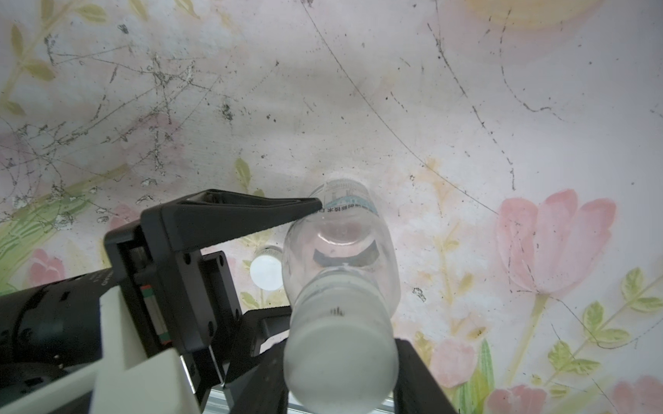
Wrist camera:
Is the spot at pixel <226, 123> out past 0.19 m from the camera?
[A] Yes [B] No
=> A
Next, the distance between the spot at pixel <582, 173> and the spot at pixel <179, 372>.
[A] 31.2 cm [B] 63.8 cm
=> A
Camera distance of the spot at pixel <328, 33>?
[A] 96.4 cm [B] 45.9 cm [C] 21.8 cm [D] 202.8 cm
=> C
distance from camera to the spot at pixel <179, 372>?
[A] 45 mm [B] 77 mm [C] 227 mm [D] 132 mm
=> B
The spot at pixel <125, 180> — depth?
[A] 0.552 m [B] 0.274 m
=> B
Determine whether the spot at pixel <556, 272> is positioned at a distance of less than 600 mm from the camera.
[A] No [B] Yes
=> B
